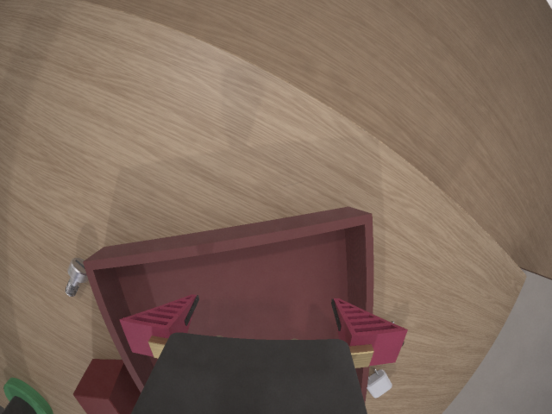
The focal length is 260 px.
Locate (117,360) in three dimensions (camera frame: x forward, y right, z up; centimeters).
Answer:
(20.6, -16.8, -16.4)

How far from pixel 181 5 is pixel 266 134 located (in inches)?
37.24

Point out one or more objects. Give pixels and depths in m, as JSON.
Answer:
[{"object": "bolt", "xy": [76, 276], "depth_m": 0.171}, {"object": "charger", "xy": [379, 383], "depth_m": 0.264}, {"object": "tray", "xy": [242, 279], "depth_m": 0.221}, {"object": "block", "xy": [107, 388], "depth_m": 0.163}]

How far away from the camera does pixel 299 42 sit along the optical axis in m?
0.844

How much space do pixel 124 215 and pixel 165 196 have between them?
41 mm

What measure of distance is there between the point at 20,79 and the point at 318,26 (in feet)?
3.314

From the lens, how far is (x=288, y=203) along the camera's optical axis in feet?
0.729

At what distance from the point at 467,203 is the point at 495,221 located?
37.8 centimetres

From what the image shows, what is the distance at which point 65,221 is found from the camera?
183 mm

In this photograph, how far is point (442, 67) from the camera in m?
0.986

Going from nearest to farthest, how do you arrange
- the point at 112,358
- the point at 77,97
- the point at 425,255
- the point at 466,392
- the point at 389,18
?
1. the point at 77,97
2. the point at 112,358
3. the point at 425,255
4. the point at 466,392
5. the point at 389,18

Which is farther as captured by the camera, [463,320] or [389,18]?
[389,18]

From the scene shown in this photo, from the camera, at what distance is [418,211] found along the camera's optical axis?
0.830 ft

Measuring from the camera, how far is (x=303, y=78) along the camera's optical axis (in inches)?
34.16

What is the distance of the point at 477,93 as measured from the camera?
1.057 meters

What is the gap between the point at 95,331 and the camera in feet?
0.658

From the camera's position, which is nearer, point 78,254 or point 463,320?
point 78,254

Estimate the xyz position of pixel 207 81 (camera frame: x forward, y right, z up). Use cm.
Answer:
(19.4, -5.7, 10.5)
